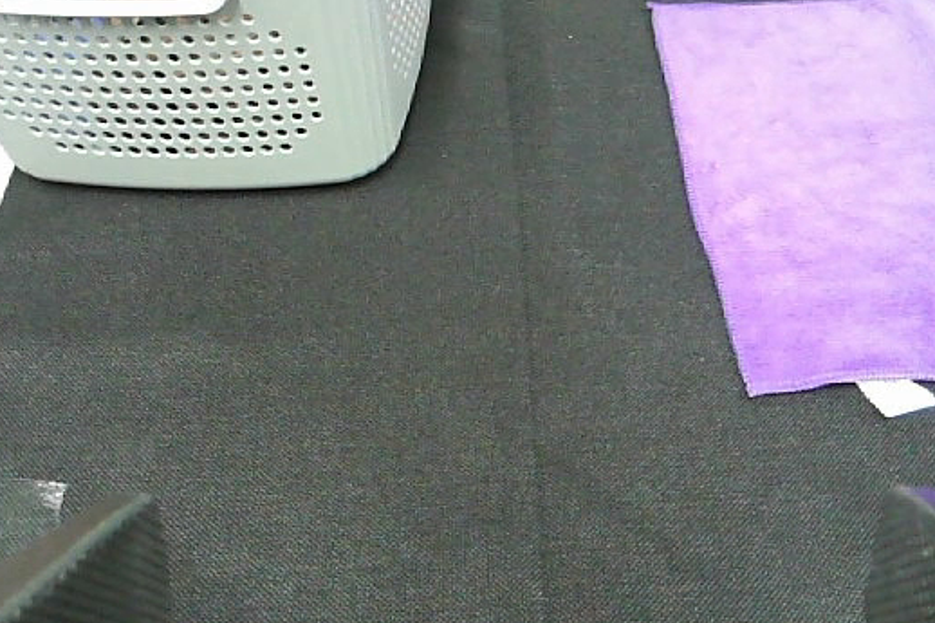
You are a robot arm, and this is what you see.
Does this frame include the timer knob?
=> Nope
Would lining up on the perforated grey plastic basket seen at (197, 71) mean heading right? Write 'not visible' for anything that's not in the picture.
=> Nope
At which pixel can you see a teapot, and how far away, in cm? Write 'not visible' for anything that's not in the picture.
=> not visible
